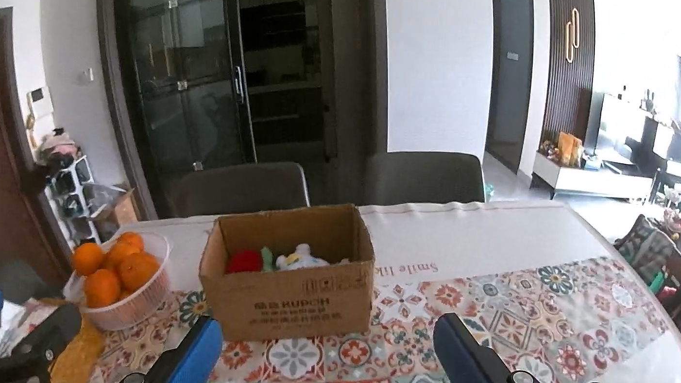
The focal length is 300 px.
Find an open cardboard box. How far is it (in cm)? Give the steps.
Position in the image: (293, 304)
Endpoints: (200, 280), (373, 267)
Size in the image = sqrt((373 - 200)^2 + (280 - 267)^2) = 173 px
True size: about 23.0 cm
Depth = focal length * true size / size in the image = 300 * 23.0 / 173 = 39.9 cm
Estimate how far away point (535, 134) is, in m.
2.298
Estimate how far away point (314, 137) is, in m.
3.399
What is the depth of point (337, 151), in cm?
181.6
